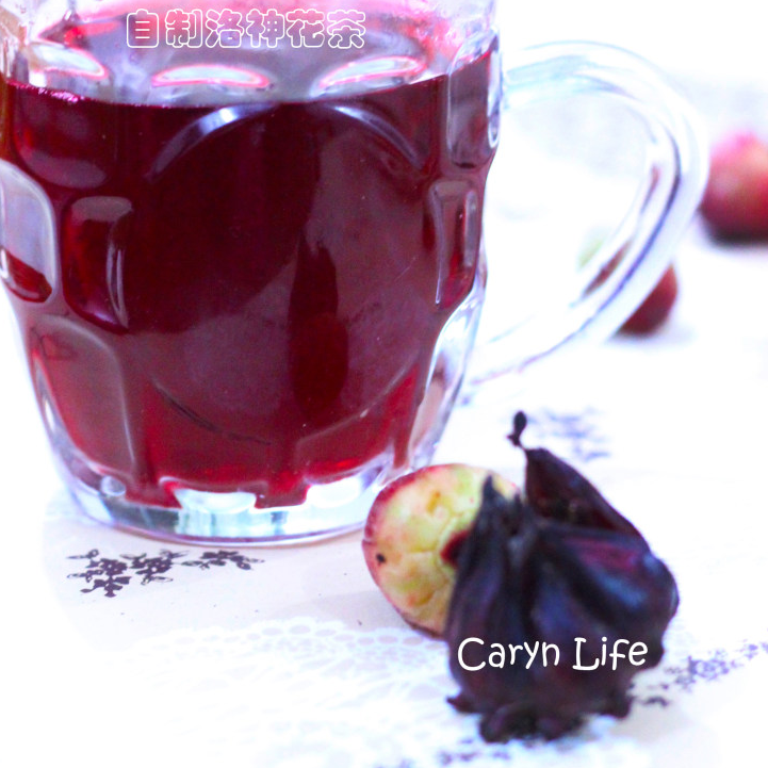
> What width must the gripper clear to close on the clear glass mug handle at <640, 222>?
Approx. 3.3 cm.
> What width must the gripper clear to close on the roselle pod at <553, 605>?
Approx. 3.5 cm.
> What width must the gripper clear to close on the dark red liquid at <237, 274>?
Approx. 6.9 cm.
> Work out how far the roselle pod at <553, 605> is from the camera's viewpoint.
Approx. 27.6 cm.
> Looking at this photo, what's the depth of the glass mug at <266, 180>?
Approx. 30.5 cm.
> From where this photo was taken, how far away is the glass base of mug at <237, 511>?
Approx. 32.7 cm.
